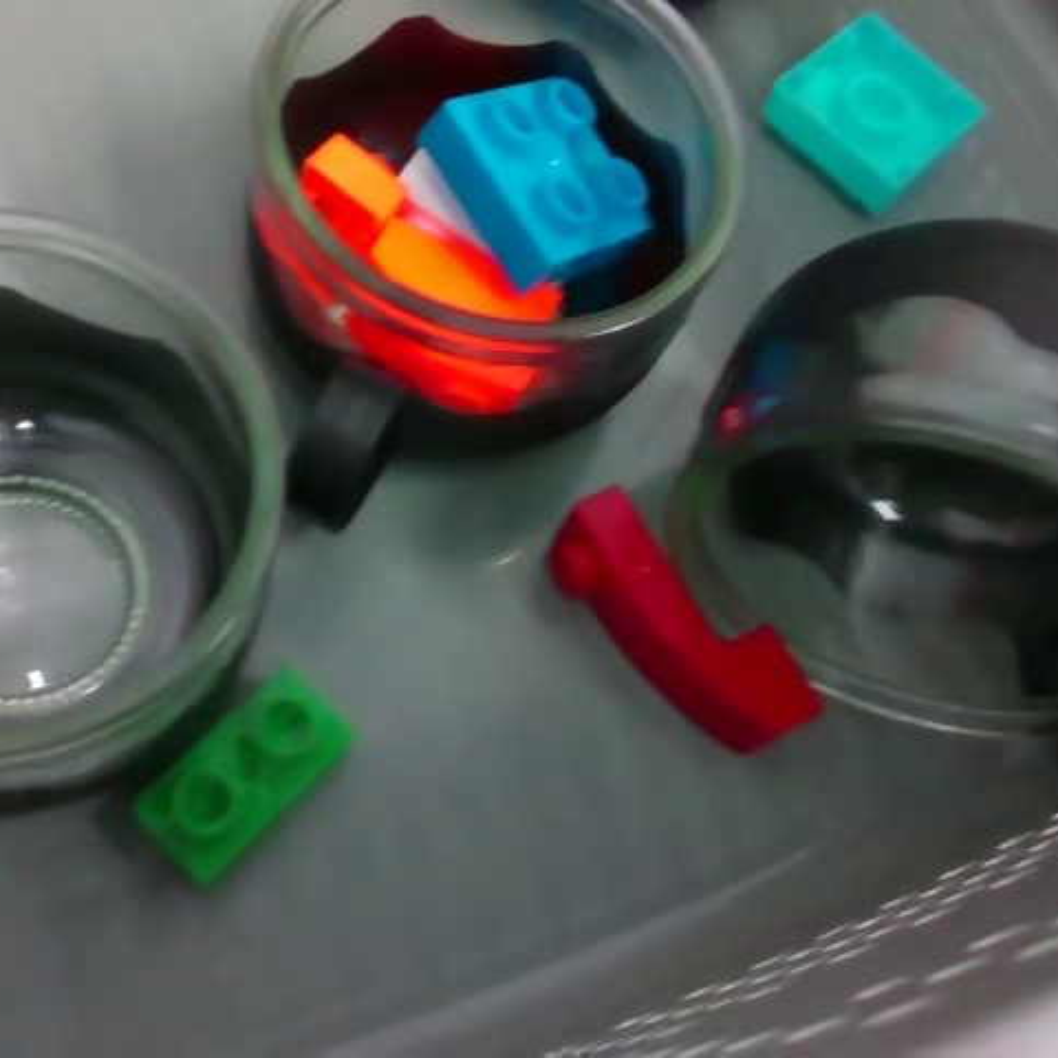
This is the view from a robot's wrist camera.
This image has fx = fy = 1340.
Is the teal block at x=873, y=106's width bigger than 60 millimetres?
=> no
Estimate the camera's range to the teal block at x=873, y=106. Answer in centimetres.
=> 27.2 centimetres
